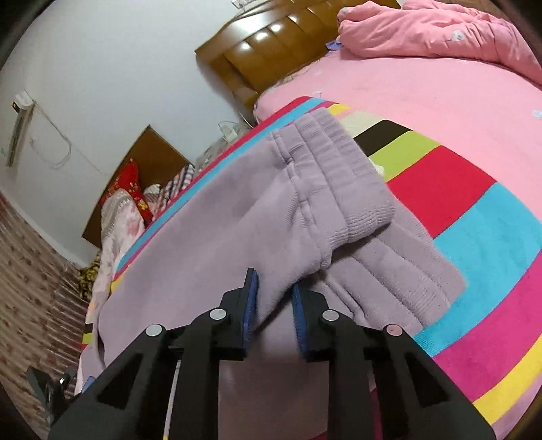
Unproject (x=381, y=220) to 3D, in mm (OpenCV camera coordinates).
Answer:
(61, -2, 106)

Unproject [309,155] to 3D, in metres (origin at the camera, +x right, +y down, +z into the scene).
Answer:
(0.028, -0.052, 0.150)

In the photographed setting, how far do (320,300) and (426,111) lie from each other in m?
0.424

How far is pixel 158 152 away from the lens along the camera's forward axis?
135.1 centimetres

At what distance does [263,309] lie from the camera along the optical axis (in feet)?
0.359

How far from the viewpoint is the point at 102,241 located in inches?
50.68

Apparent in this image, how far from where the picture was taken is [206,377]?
4.6 centimetres

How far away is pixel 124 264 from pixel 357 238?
2.218 feet

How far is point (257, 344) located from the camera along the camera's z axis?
0.374ft

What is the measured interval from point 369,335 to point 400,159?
6.39 inches

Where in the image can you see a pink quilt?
(440, 30)

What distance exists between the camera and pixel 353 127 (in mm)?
232

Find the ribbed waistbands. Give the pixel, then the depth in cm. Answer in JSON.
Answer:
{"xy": [356, 189], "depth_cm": 11.7}

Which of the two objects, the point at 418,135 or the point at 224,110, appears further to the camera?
the point at 224,110

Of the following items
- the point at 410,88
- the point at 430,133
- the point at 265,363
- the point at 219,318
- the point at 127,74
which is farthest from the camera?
the point at 127,74

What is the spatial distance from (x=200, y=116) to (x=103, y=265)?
4.572 ft

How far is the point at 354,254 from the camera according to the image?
114 millimetres

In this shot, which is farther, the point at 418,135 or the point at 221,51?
the point at 221,51

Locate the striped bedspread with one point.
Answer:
(474, 237)

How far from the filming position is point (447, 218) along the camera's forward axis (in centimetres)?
10.9
